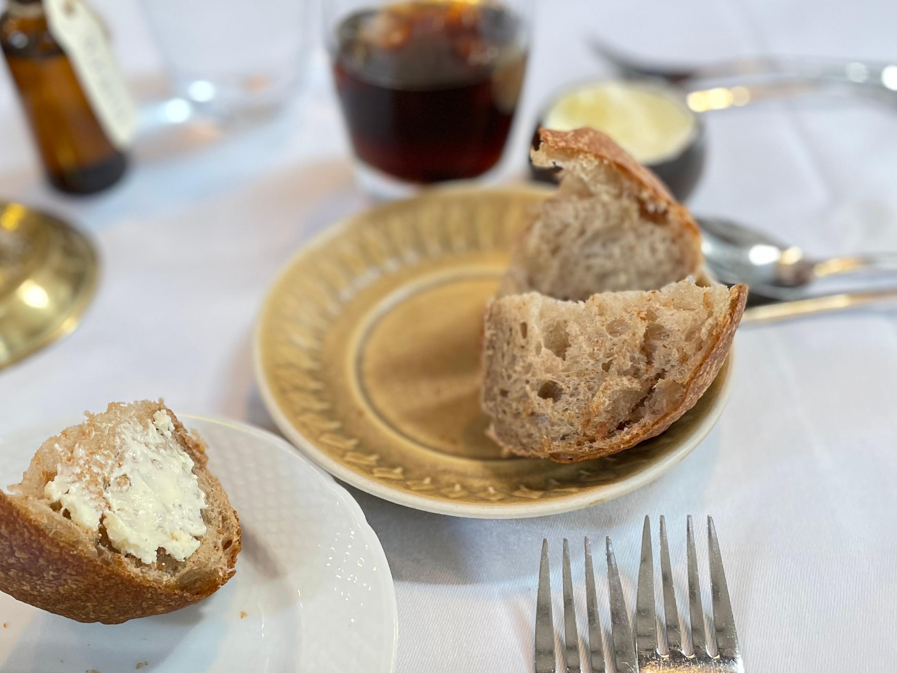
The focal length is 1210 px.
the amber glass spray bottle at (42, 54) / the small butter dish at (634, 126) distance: 211 millimetres
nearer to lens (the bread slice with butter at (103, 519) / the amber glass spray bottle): the bread slice with butter
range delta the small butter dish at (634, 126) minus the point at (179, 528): 114 millimetres
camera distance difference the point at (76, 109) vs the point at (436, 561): 110 millimetres
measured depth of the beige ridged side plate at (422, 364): 385 millimetres
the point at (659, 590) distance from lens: 329 millimetres
